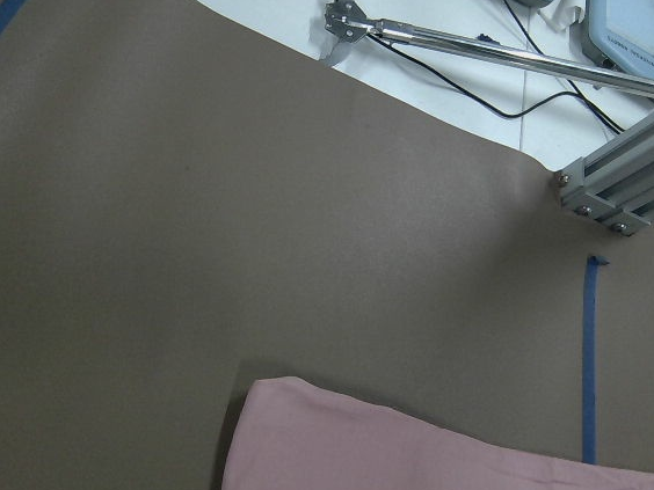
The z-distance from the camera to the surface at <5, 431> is twenty-two centimetres.
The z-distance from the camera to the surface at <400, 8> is fifty-eight centimetres.
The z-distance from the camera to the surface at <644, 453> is thirty-three centimetres.
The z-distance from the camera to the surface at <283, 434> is twenty-six centimetres.
